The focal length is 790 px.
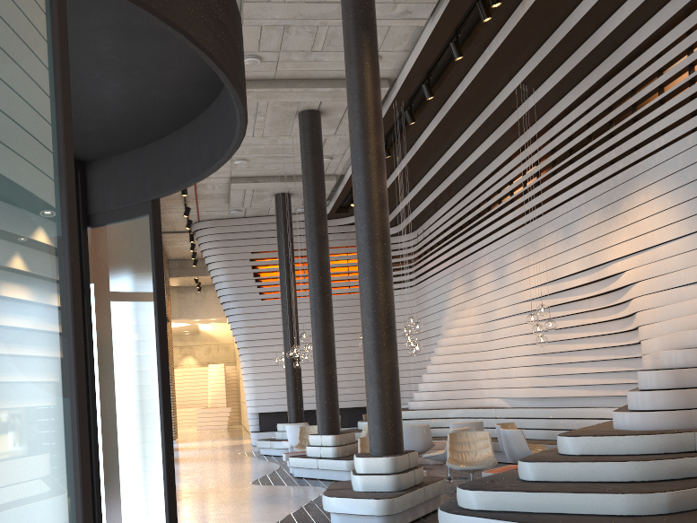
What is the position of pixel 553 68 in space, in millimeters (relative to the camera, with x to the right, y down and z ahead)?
(2761, -2577, 11234)

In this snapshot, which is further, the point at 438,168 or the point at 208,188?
the point at 208,188

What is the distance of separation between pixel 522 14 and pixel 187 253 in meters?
17.8

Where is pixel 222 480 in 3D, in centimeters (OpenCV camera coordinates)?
(-214, 370, 1302)

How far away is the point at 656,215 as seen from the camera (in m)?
9.43

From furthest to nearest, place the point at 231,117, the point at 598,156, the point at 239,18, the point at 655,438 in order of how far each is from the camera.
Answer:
1. the point at 598,156
2. the point at 655,438
3. the point at 231,117
4. the point at 239,18

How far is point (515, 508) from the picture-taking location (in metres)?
6.15

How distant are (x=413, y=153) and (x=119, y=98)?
12249mm

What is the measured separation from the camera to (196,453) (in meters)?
19.6

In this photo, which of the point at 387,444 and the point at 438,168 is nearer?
the point at 387,444

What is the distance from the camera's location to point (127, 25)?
9.11ft

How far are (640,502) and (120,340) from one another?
13.0 ft

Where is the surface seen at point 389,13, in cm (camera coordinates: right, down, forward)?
(50, -302, 1020)

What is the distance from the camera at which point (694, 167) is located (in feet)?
28.6

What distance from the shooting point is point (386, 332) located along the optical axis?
839 cm

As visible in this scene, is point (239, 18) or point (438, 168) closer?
point (239, 18)

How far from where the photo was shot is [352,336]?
21013 mm

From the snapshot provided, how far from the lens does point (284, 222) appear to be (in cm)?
1840

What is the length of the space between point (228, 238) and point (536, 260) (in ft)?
34.6

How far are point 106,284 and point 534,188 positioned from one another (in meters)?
9.78

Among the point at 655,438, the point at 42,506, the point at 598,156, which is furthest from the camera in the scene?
the point at 598,156

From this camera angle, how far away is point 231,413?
1534 inches

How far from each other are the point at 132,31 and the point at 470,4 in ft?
26.9
